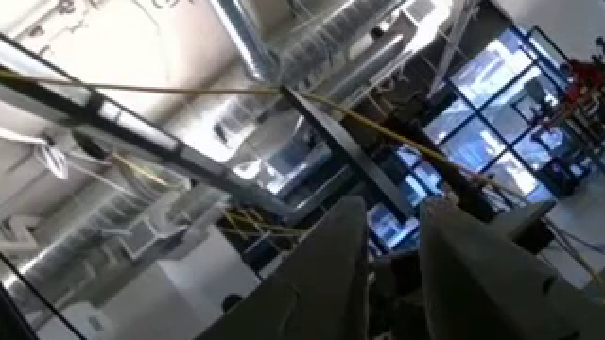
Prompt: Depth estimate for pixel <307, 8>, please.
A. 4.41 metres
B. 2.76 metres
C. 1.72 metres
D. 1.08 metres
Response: A.

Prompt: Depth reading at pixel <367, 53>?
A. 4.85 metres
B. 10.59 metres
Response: A.

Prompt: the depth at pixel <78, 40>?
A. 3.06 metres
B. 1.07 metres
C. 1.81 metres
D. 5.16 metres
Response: A.

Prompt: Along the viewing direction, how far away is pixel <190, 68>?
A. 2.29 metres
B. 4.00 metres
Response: B.

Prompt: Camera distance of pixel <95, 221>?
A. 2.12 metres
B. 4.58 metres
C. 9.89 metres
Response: B.

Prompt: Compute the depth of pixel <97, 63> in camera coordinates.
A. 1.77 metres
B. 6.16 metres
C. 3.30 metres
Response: C.

